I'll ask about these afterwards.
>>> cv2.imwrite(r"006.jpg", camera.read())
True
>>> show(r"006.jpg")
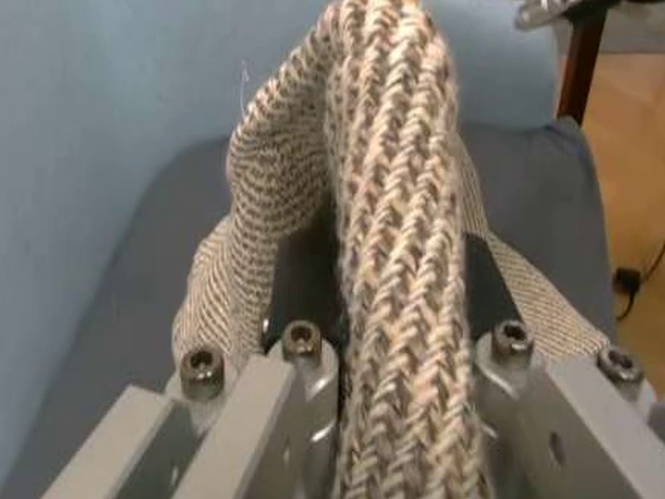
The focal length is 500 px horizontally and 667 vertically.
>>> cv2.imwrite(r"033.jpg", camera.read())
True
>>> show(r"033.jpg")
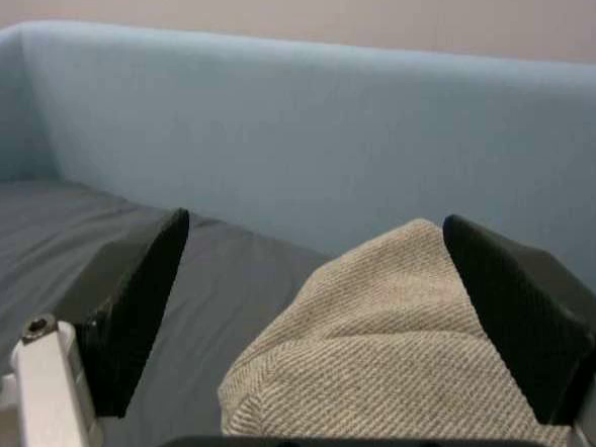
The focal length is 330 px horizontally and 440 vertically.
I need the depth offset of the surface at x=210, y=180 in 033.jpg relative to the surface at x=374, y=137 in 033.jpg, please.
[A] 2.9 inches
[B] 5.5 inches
B
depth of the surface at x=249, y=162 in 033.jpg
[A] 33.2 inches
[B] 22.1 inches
A
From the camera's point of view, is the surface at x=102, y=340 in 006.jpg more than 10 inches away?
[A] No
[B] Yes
B
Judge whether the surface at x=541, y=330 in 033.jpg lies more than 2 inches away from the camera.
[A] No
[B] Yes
B
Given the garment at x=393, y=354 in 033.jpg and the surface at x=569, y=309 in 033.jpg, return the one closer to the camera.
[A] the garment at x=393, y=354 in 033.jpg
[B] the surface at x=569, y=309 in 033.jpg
B
